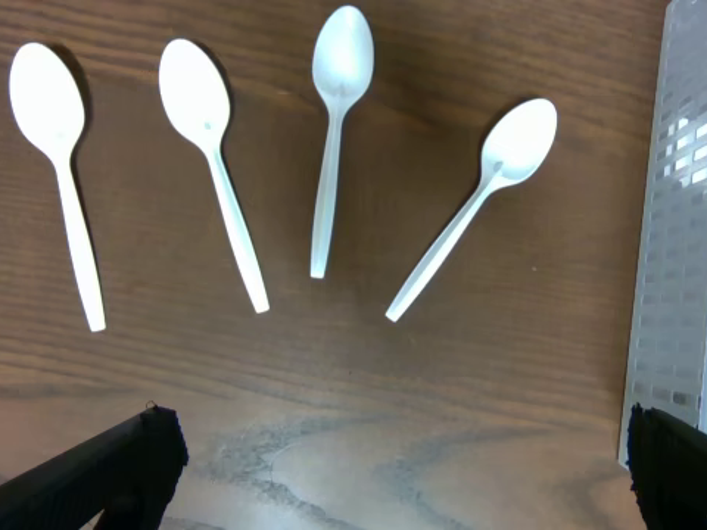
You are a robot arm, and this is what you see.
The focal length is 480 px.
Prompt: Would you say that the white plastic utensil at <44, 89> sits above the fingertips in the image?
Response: Yes.

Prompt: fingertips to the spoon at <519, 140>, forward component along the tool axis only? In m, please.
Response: 0.238 metres from the fingertips.

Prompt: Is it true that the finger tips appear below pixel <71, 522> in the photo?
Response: No.

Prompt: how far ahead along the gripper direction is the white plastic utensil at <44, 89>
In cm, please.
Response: Looks like 22.5 centimetres.

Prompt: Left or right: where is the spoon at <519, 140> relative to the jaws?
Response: For the spoon at <519, 140>, it's right.

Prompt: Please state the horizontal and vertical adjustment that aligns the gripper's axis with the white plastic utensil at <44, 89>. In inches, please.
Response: Aligning the claw with the white plastic utensil at <44, 89> in the gripper's own frame takes 8.2 inches left and 1.7 inches up.

